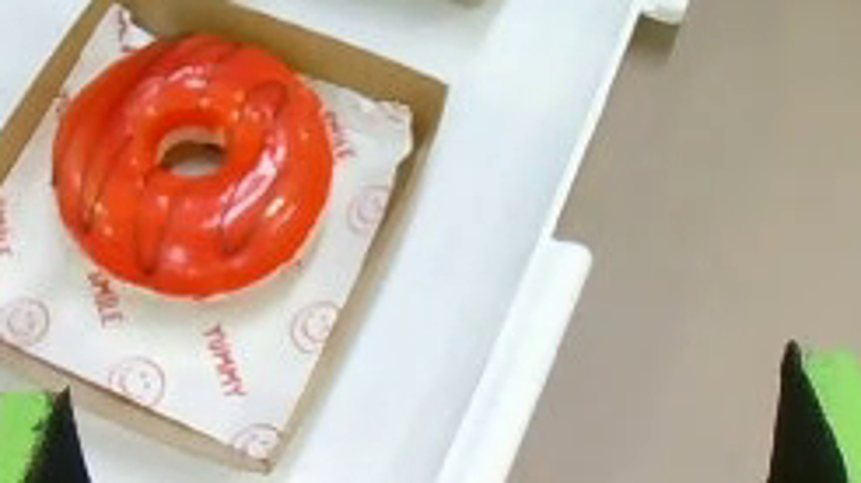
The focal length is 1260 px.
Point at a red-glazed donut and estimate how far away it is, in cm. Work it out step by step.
Position in the image: (180, 236)
Edges: (54, 166), (330, 166)
Apparent span = 330 - 54 = 276 px
Real span: about 9.1 cm
Distance = focal length * real span / apparent span = 1260 * 9.1 / 276 = 41.5 cm
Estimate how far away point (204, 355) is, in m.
0.400
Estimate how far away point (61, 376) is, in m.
0.392
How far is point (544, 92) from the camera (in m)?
0.453
